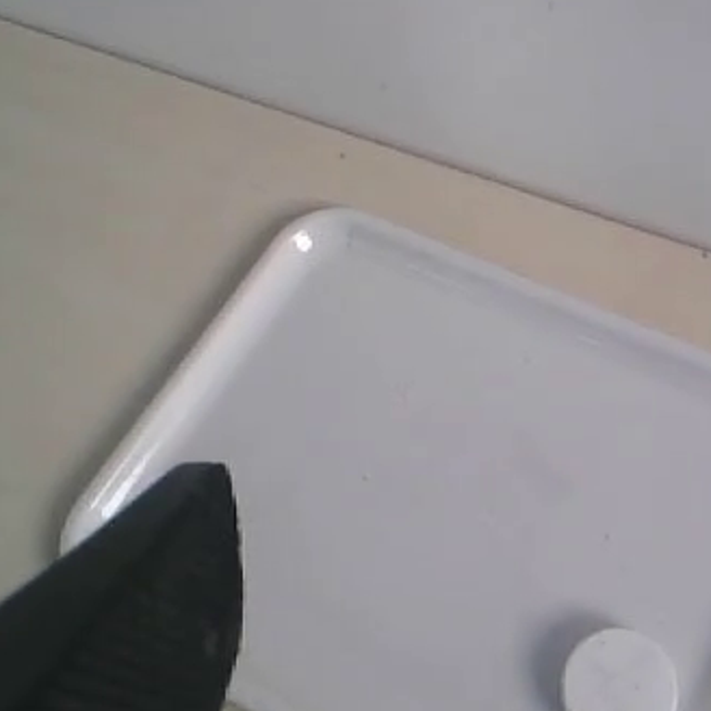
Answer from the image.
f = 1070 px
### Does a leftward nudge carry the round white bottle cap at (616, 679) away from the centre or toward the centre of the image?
toward the centre

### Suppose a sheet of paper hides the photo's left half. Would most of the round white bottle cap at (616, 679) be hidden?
no

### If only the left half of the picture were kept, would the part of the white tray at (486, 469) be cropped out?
yes

